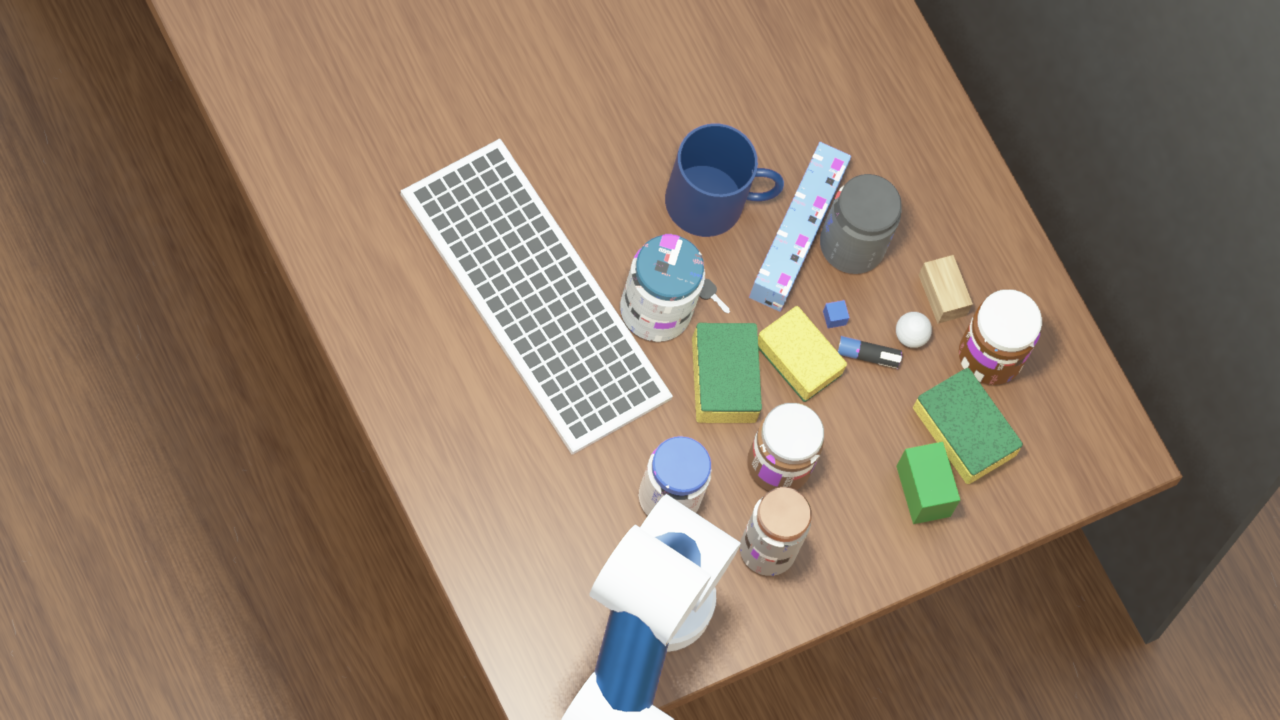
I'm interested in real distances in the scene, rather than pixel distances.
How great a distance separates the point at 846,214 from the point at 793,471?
29.6cm

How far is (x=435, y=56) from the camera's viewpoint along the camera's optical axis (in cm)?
441.8

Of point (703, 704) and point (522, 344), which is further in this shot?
point (703, 704)

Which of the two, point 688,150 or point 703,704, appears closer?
point 688,150

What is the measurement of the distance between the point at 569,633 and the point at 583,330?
1.136 ft

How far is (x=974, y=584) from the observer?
511.4cm

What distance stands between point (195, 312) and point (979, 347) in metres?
1.273

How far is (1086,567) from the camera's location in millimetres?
5143

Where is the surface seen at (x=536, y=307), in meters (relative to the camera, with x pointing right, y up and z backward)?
(-0.114, 0.058, -4.298)

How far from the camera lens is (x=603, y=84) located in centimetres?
443.1

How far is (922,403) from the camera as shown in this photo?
4.296m

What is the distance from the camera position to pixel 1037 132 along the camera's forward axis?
15.730 ft

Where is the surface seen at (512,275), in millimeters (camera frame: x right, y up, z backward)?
(-141, 93, -4309)

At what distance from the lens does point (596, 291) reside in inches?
170.00

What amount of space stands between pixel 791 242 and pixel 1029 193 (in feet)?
2.114

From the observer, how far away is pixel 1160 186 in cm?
452.6
